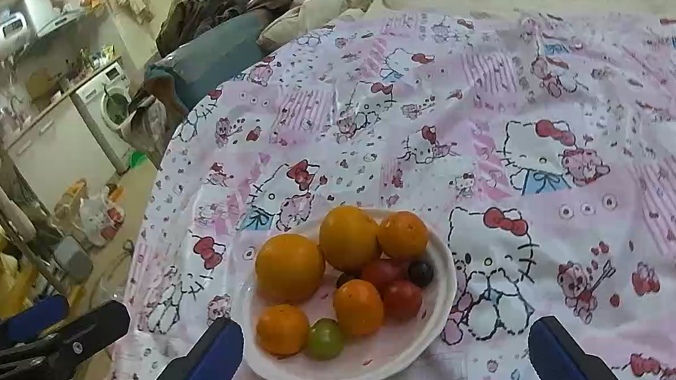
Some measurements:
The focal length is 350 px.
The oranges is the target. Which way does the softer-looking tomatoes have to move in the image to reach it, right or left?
left
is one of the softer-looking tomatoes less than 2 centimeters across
no
